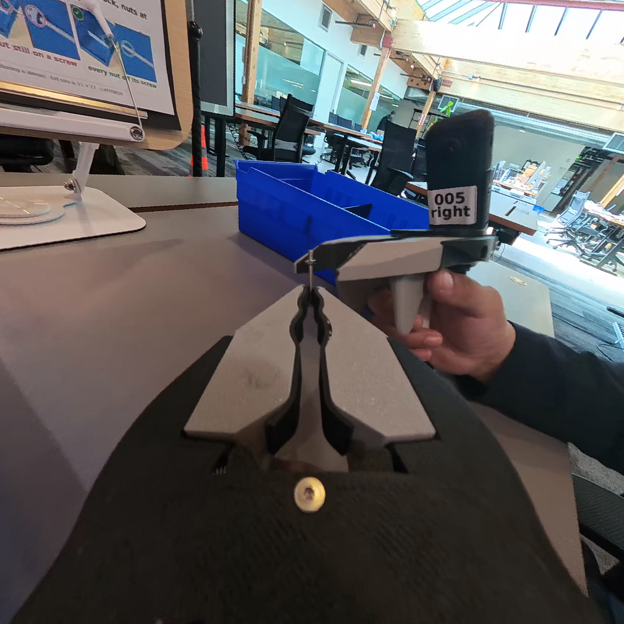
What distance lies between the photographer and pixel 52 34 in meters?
0.212

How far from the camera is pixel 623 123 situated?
4.866 meters

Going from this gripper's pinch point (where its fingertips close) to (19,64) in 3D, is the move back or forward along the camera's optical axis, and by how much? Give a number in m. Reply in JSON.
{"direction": "forward", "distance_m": 0.053}

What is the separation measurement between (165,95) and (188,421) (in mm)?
362

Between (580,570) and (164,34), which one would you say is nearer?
(580,570)

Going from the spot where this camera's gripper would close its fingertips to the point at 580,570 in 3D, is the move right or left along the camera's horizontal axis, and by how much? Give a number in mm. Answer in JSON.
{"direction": "right", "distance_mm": 166}

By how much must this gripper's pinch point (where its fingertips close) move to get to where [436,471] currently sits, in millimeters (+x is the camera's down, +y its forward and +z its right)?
(49, -96, 28)

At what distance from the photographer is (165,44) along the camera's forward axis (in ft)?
0.881

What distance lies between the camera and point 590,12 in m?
4.506

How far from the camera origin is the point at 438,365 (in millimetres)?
236

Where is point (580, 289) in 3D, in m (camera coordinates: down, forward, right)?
(-0.274, 3.228, 3.308)

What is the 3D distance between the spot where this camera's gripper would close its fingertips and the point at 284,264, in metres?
0.240

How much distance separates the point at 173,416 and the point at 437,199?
244mm

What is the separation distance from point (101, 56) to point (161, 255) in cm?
18.3

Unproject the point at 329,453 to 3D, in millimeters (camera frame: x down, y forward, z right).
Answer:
(98, 181, 12)

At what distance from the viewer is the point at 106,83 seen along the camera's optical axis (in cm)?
24.5

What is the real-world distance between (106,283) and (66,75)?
179mm

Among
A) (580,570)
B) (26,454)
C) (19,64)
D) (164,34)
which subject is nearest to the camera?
(26,454)

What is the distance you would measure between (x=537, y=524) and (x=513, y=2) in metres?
7.114

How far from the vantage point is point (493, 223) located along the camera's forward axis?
147.9 centimetres

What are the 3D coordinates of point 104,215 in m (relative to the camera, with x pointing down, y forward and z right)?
(-0.130, 0.355, -0.282)

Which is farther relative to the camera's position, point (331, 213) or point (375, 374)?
point (331, 213)

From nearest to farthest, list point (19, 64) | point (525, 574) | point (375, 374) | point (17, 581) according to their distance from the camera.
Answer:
point (525, 574)
point (375, 374)
point (17, 581)
point (19, 64)

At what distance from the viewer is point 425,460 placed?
0.059 meters

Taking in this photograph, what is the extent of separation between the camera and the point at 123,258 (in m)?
0.296

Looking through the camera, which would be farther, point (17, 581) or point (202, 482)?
point (17, 581)

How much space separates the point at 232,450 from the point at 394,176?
2485 millimetres
